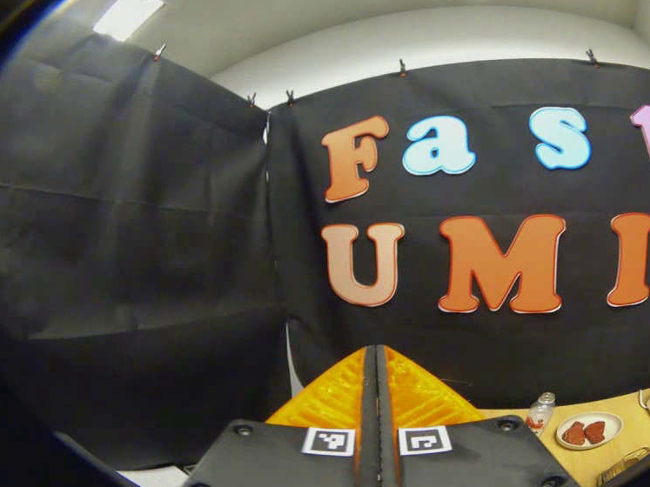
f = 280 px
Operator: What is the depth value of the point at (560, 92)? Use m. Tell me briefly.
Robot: The camera sees the point at (560, 92) at a depth of 0.536m.
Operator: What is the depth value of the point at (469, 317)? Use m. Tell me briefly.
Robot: The camera sees the point at (469, 317) at a depth of 0.696m.
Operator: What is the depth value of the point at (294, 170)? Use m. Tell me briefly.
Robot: The camera sees the point at (294, 170) at a depth of 1.191m.
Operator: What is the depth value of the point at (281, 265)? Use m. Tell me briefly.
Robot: The camera sees the point at (281, 265) at a depth of 1.165m.
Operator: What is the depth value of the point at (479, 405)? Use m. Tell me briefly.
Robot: The camera sees the point at (479, 405) at a depth of 0.633m.
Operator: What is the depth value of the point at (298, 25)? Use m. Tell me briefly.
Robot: The camera sees the point at (298, 25) at a depth of 1.495m.
